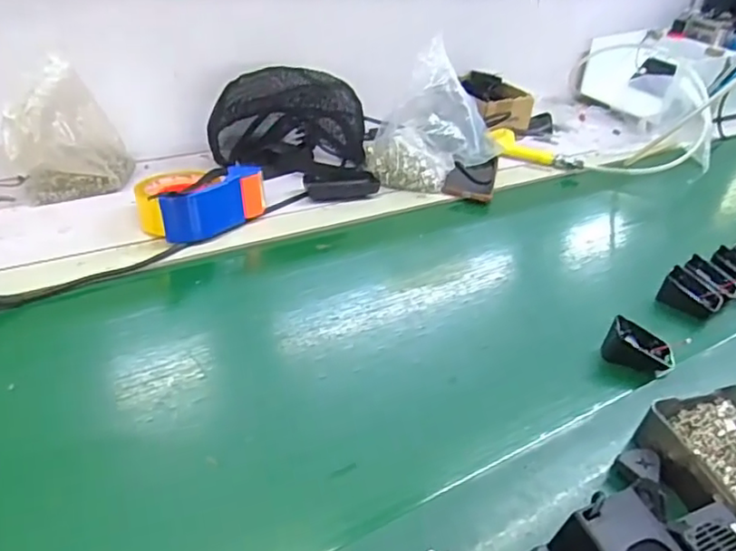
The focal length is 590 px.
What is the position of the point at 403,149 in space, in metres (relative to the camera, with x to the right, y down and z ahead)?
(0.055, -0.194, 0.911)

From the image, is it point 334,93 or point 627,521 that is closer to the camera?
point 627,521

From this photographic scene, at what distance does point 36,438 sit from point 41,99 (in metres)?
0.442

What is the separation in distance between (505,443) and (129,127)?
719 millimetres

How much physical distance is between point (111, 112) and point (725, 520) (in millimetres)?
896

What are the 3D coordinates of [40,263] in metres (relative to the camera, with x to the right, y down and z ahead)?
(-0.366, -0.014, 0.659)

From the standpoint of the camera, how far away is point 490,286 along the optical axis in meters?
0.738

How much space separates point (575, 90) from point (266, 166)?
0.868 metres

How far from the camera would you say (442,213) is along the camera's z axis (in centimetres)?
89.2

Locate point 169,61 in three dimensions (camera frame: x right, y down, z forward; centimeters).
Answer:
(-30.1, -32.4, 89.2)

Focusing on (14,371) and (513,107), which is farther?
(513,107)

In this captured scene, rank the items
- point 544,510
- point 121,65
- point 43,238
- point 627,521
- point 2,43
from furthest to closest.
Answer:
point 121,65 → point 2,43 → point 43,238 → point 544,510 → point 627,521

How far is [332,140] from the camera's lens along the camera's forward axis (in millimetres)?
977

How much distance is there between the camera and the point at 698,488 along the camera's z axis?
19.03 inches

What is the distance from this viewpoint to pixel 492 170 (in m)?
1.027

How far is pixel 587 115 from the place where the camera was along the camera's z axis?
131.8 cm

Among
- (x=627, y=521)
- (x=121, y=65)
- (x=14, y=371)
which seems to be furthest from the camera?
(x=121, y=65)

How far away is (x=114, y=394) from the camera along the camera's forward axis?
1.742 ft

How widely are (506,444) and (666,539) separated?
0.158 m

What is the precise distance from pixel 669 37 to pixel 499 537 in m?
1.366

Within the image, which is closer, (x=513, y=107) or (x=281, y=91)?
(x=281, y=91)

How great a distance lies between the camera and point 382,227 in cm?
83.1

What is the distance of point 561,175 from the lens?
105.4cm
